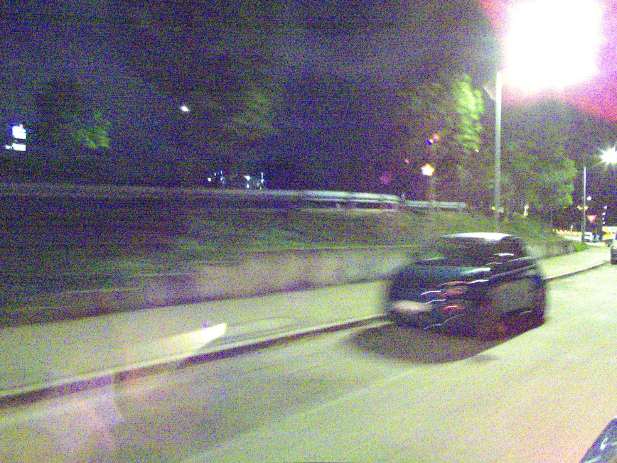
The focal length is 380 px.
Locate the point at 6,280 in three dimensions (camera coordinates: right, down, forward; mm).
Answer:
(-4734, 739, 6168)

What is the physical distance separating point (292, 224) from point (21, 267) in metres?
5.88

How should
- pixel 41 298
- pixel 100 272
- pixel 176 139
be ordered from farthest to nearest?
pixel 176 139 → pixel 100 272 → pixel 41 298

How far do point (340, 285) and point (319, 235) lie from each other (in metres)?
1.58

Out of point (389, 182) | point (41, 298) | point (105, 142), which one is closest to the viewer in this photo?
point (41, 298)

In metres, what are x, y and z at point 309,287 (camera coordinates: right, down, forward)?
(0.02, 1.24, 8.90)

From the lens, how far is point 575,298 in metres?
8.64

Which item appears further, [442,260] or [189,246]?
[189,246]

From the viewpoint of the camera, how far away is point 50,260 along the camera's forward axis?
22.7 feet

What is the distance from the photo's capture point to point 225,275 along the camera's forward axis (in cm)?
756

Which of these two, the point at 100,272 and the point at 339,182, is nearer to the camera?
the point at 100,272

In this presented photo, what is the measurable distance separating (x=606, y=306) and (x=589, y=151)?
36.3 metres

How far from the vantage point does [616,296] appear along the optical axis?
29.4ft

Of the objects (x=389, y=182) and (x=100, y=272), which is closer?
(x=100, y=272)

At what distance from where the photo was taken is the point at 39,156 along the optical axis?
1721 centimetres

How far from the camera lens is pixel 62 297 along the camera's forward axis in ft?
19.8

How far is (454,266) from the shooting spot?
5749 mm

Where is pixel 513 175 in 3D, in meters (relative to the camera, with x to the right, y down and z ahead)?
(12.28, -3.23, 22.47)

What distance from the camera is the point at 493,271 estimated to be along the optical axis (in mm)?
5686

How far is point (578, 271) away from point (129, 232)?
15.4m

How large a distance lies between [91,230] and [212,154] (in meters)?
3.62

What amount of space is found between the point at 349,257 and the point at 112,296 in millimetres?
5498

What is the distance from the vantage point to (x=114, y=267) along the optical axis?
6.60m
